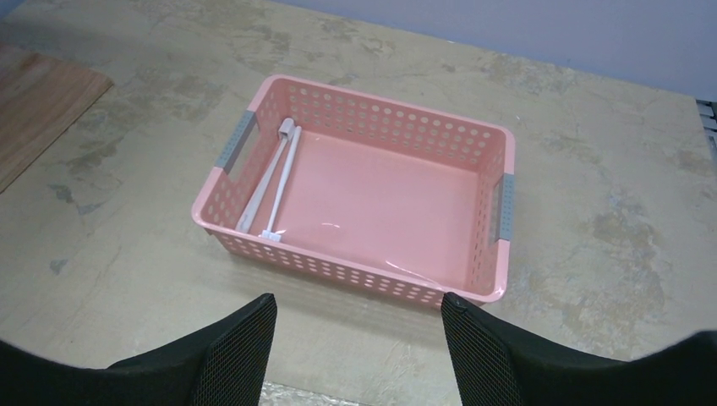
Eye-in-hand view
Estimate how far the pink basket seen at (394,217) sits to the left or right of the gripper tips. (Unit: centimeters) 4.1 cm to the right
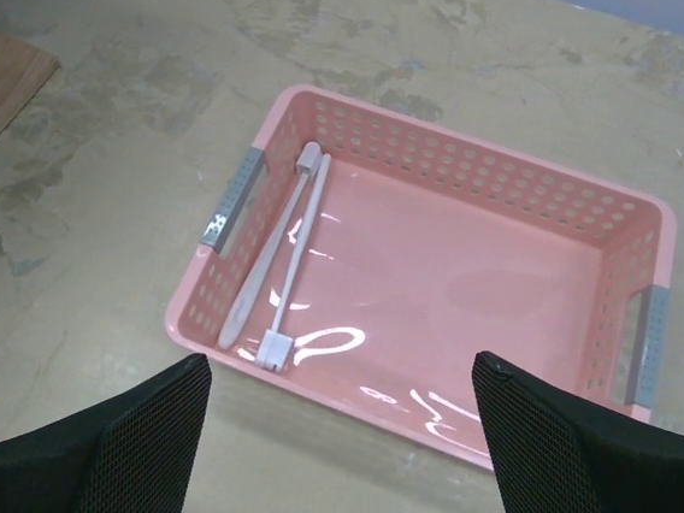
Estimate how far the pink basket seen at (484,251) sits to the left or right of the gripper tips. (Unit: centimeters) 11.7 cm to the right
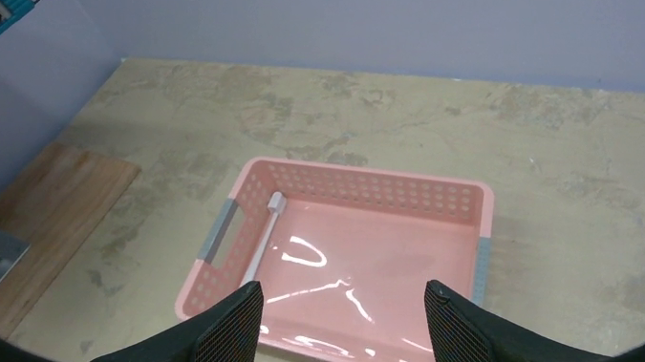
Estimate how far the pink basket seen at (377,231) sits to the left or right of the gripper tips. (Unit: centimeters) 4.0 cm to the right
